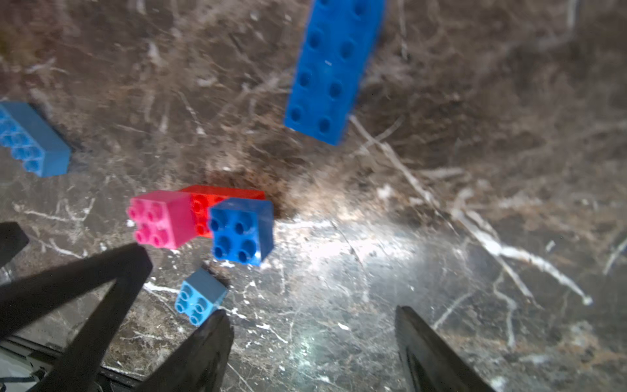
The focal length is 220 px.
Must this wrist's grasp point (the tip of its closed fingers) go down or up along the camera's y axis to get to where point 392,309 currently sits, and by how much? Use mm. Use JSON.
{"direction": "down", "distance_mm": 24}

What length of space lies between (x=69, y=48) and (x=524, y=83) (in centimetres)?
31.5

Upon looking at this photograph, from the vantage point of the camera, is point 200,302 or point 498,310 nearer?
point 498,310

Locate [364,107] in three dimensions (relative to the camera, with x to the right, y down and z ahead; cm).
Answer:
(3.0, -4.7, 12.5)

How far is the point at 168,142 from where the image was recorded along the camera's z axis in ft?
0.573

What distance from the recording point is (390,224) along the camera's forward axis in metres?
0.138

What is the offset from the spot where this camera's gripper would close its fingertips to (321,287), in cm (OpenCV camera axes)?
(0.6, 1.5, 7.2)

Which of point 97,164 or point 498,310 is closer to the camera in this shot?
point 498,310

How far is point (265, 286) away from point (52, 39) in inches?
10.35

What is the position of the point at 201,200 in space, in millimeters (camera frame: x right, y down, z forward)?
(-77, 3, 152)

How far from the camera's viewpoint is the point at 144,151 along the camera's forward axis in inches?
7.27

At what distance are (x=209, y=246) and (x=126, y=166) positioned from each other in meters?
0.101

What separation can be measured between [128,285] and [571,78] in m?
0.215

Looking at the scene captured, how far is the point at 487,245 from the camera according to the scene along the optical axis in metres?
0.124

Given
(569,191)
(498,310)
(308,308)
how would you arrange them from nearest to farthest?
(569,191) < (498,310) < (308,308)

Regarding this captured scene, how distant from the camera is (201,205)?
15.2 centimetres

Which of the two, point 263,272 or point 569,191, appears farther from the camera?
point 263,272

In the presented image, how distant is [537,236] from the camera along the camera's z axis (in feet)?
0.380

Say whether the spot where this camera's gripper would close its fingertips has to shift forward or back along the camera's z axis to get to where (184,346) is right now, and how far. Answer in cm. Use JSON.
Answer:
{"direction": "back", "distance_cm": 2.3}

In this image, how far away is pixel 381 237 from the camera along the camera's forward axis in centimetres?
14.2

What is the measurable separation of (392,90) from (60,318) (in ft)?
1.692

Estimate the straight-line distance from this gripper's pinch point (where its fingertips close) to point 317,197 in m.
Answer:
0.072

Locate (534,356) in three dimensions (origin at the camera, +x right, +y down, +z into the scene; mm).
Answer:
(134, 92, 133)

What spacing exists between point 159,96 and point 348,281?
19.1 cm

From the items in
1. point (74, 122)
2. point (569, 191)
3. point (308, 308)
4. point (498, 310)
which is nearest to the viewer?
point (569, 191)

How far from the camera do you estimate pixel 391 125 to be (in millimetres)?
123

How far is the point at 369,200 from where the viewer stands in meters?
0.138
